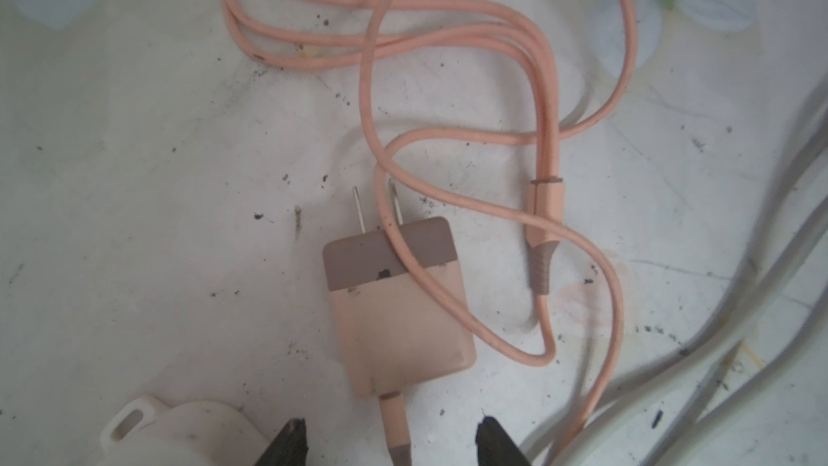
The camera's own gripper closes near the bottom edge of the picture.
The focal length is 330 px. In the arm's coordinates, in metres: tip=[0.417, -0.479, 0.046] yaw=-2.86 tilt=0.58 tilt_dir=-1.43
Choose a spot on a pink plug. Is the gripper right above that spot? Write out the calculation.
Pink plug: at (395, 306)
Going straight down, the gripper lands at: (388, 430)
Error right in the picture ≈ 0.001 m
Error up in the picture ≈ 0.036 m
Picture right, in the arm's axes = (cos(yaw), sin(yaw)) = (cos(-2.86), sin(-2.86)) = (-0.961, -0.278)
Picture up, in the arm's axes = (-sin(yaw), cos(yaw)) = (0.278, -0.961)
Move = error right × picture right + error up × picture up = 0.001 × (-0.961, -0.278) + 0.036 × (0.278, -0.961) = (0.009, -0.035) m
Goal = tip + move = (0.417, -0.479) + (0.009, -0.035) = (0.426, -0.514) m
Distance to move = √(0.009² + (-0.035)²) = 0.036 m
Lined up (within 0.02 m)? 0.036 ≥ 0.02, so no
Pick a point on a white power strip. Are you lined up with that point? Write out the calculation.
White power strip: at (182, 456)
Going straight down, the gripper lands at: (388, 430)
Error right in the picture ≈ -0.057 m
Error up in the picture ≈ -0.001 m
Picture right, in the arm's axes = (cos(yaw), sin(yaw)) = (cos(-2.86), sin(-2.86)) = (-0.961, -0.278)
Picture up, in the arm's axes = (-sin(yaw), cos(yaw)) = (0.278, -0.961)
Move = error right × picture right + error up × picture up = -0.057 × (-0.961, -0.278) + (-0.001) × (0.278, -0.961) = (0.054, 0.017) m
Goal = tip + move = (0.417, -0.479) + (0.054, 0.017) = (0.471, -0.462) m
Distance to move = √(0.054² + 0.017²) = 0.057 m
Lined up (within 0.02 m)? 0.057 ≥ 0.02, so no
